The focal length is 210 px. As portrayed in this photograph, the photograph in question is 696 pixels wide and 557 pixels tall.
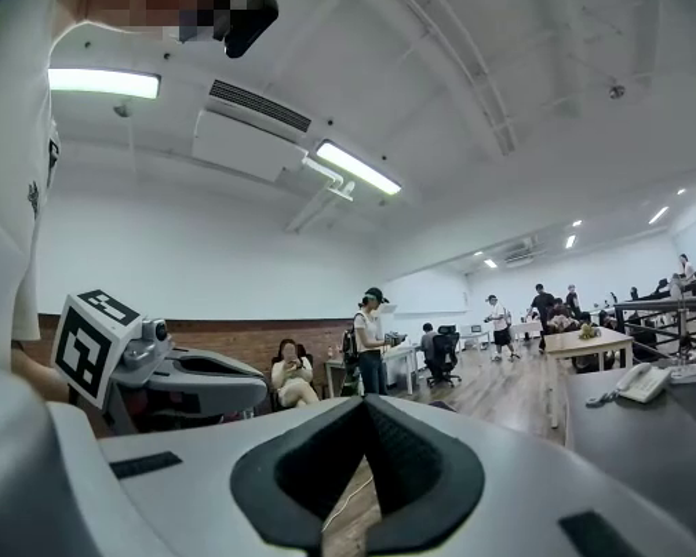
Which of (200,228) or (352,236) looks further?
(352,236)

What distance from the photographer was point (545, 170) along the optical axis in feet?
6.428

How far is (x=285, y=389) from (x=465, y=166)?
385.7 cm

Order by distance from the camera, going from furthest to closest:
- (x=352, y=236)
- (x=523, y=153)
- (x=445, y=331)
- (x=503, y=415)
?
(x=352, y=236), (x=445, y=331), (x=523, y=153), (x=503, y=415)

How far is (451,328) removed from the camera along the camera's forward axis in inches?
127.73

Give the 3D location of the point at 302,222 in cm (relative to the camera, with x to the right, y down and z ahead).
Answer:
(-68.2, -83.7, 307.1)

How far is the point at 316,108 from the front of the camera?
1.938 metres

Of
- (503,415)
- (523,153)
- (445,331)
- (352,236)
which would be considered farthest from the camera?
(352,236)

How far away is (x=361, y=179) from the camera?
2906mm

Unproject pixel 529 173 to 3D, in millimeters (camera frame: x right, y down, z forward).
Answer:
(2460, -1521, 2125)

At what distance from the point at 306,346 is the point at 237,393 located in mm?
3050

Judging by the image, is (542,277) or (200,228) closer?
(200,228)

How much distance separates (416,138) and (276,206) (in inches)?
87.37

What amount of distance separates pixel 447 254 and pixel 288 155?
103.51 inches

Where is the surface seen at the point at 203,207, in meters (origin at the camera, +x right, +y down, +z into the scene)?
(-1.928, -0.962, 2.460)

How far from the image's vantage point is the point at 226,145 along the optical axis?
1.600m

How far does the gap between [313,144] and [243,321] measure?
93.44 inches

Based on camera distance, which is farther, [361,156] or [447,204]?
[447,204]

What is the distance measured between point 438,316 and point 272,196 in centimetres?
495.7

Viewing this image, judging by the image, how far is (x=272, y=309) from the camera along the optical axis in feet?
9.162

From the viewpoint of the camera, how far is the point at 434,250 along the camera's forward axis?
3289mm

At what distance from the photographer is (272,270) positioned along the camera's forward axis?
2.906 metres

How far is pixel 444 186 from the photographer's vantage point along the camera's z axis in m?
3.141
